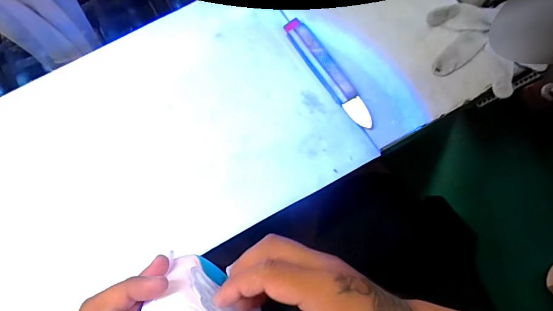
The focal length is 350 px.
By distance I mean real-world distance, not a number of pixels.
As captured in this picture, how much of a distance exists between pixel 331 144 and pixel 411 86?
119 mm

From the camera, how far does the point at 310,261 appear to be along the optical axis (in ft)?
0.823

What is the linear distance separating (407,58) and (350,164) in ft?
0.509

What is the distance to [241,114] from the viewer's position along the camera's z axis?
1.389 feet

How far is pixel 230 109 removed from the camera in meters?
0.426

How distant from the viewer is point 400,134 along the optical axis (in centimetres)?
40.0

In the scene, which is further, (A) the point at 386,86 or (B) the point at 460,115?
(B) the point at 460,115

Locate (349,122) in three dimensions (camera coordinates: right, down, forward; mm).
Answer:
(85, -39, 406)

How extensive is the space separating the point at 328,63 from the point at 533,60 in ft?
3.657

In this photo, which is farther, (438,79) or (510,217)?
(510,217)

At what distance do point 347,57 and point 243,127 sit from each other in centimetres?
15.3

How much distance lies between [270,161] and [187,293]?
18.7cm

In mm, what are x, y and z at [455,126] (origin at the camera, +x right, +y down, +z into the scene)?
(580, -93, 1127)

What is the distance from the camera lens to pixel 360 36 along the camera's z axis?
17.45 inches

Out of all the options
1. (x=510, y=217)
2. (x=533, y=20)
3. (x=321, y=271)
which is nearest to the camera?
(x=321, y=271)

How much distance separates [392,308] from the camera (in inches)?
9.50

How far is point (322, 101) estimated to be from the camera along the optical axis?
0.411 meters

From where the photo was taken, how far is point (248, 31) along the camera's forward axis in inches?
17.25

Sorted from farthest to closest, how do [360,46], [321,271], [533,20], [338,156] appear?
[533,20]
[360,46]
[338,156]
[321,271]

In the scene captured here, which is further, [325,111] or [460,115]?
[460,115]

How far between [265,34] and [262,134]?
0.420ft

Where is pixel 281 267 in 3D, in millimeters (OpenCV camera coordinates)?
(3, 77, 238)

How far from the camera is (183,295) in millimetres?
260
